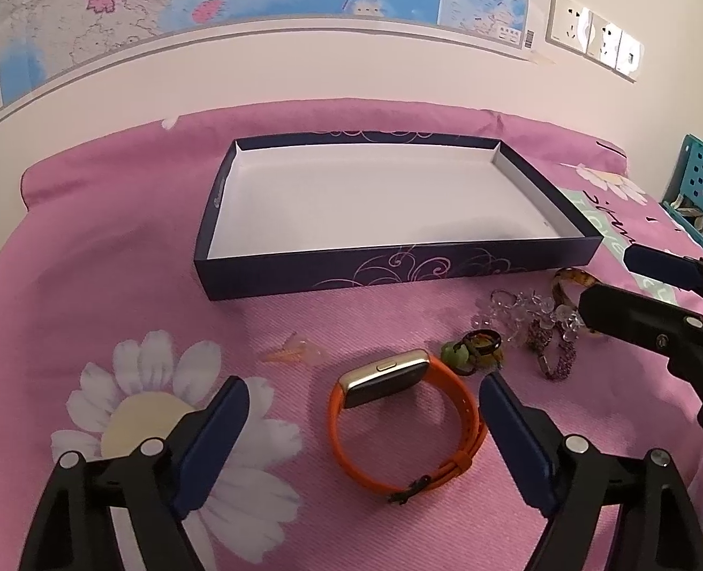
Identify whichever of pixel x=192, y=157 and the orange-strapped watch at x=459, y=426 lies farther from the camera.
Pixel x=192, y=157
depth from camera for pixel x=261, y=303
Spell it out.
Nineteen centimetres
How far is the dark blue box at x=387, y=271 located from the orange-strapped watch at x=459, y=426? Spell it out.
Ten centimetres
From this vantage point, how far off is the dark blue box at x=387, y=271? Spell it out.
Nineteen centimetres
